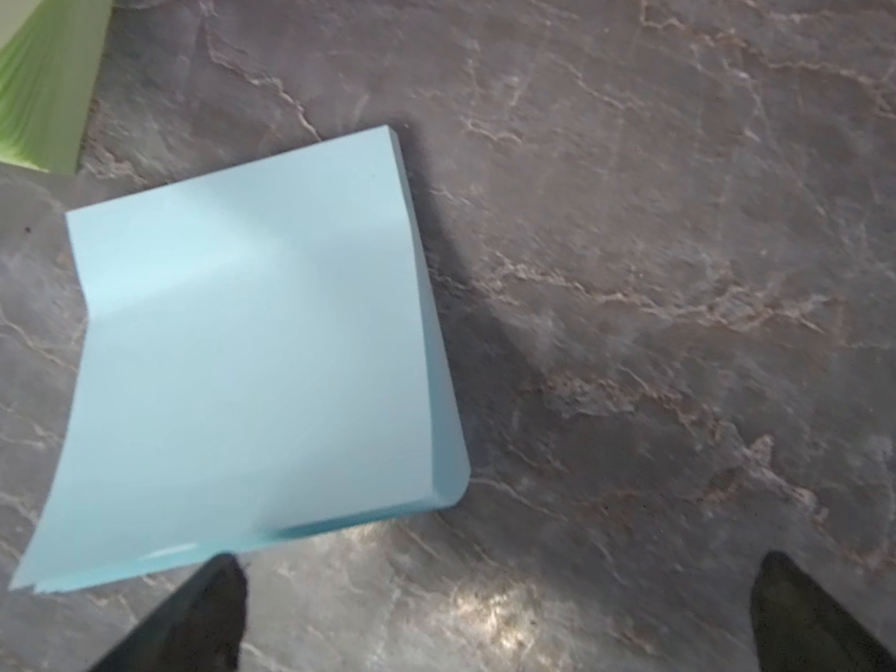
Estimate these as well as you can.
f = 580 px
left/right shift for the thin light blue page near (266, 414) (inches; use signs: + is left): +1.8
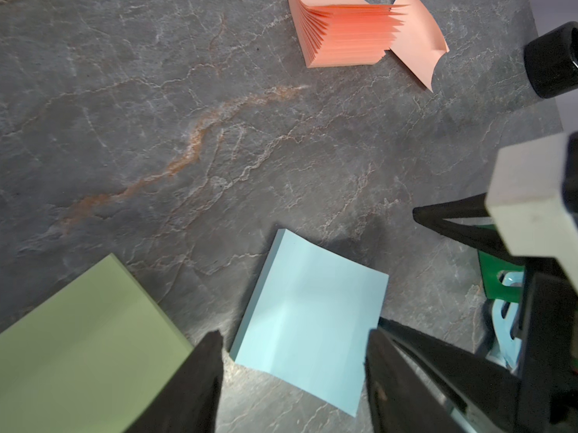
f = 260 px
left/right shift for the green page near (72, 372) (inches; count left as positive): +3.9
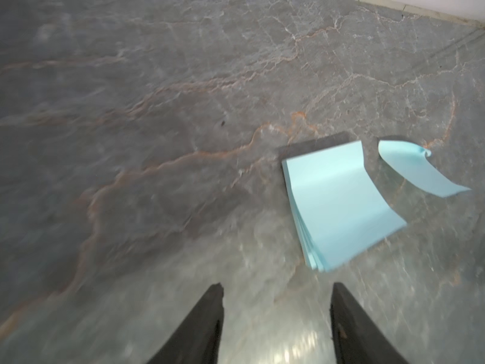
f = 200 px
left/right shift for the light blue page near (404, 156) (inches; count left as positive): -5.1
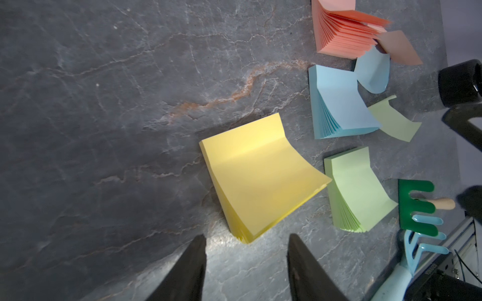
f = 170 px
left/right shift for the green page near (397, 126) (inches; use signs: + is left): -10.0
